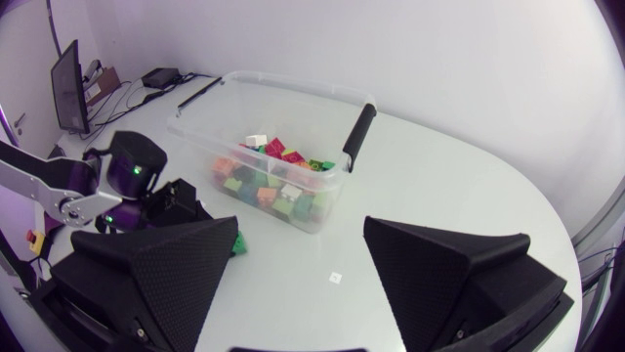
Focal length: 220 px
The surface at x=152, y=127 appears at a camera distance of 608 mm.
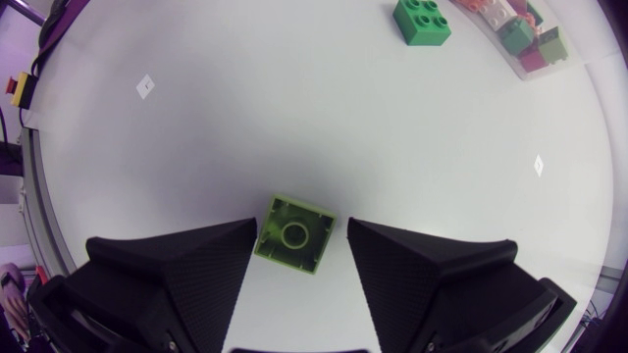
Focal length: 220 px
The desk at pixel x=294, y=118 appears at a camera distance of 128 mm.
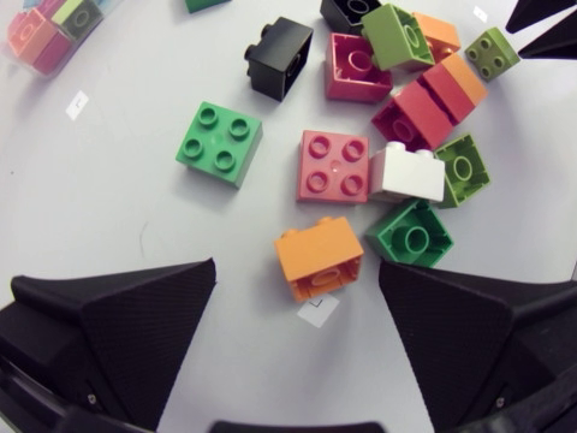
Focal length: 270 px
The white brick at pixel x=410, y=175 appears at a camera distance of 109 mm.
